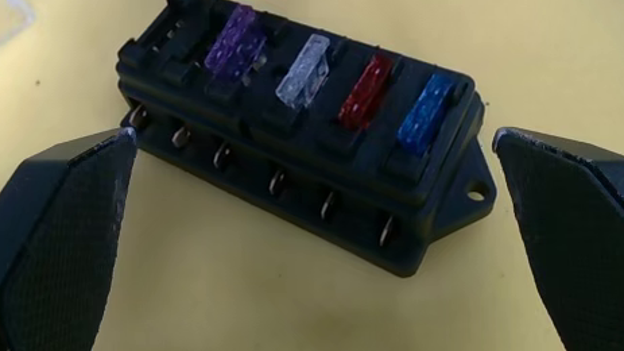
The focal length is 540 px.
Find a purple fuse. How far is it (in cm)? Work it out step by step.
Location: (236, 49)
Opposite edges: (219, 78), (255, 18)
Span in the image = √((255 - 219)² + (78 - 18)²) = 70 px
Real span ≈ 2.0 cm
Depth = focal length · real span / span in the image = 540 · 2.0 / 70 = 15.4 cm
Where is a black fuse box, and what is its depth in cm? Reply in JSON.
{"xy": [353, 188], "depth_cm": 12.5}
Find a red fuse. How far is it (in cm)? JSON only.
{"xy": [360, 107], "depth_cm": 12.7}
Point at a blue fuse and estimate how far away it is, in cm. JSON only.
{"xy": [419, 127], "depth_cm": 12.1}
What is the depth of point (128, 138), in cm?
9.9
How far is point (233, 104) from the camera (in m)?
0.138
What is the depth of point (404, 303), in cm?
12.8
